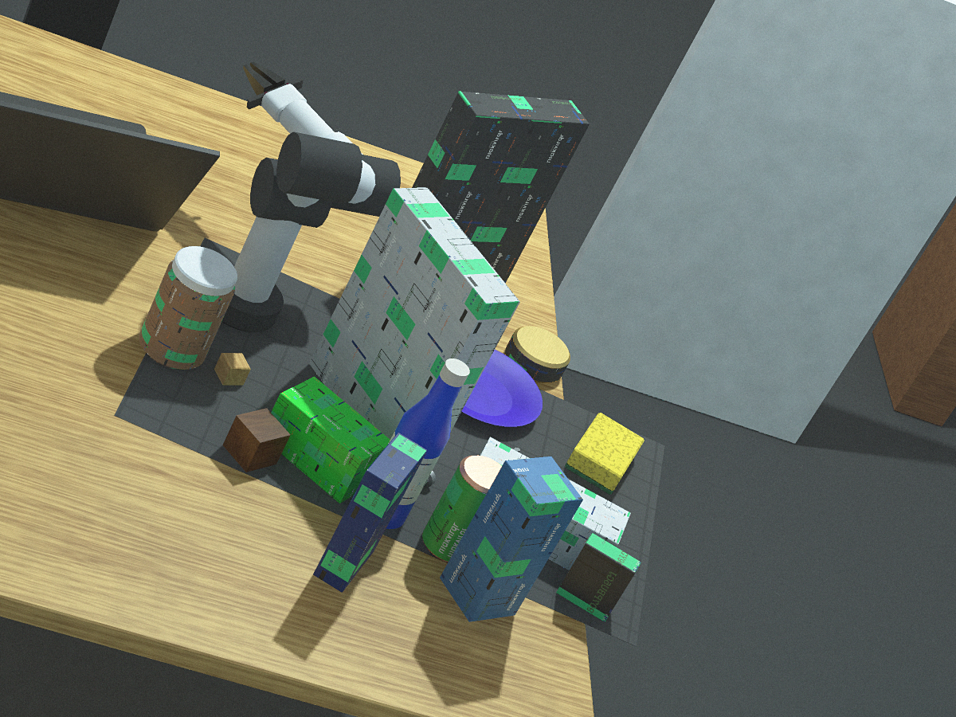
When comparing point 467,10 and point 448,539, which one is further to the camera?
point 467,10

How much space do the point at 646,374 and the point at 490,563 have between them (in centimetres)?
188.9

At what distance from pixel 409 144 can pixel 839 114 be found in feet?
3.568

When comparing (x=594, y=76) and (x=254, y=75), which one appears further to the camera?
(x=594, y=76)

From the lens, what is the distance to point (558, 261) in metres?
4.770

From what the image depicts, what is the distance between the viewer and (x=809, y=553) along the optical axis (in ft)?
14.190

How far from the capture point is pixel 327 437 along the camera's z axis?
106.87 inches

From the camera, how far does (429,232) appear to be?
2.730 m

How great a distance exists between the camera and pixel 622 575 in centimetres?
273.0

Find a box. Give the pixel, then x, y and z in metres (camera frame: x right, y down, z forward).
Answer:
[500,167], at (0.030, -0.252, 3.063)

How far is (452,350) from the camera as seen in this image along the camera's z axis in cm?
271.1

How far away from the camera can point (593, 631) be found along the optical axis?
388.4 centimetres

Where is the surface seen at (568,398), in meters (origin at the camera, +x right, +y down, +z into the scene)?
(0.172, 0.076, 4.394)

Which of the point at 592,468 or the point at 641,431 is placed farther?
the point at 641,431

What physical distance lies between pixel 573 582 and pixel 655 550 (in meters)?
1.391

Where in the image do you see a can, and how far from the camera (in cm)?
[459,505], 268.5 cm

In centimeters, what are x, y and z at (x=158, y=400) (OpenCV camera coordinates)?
(-37.9, 5.0, 274.6)

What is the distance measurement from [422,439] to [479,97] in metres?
0.564

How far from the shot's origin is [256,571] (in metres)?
2.584
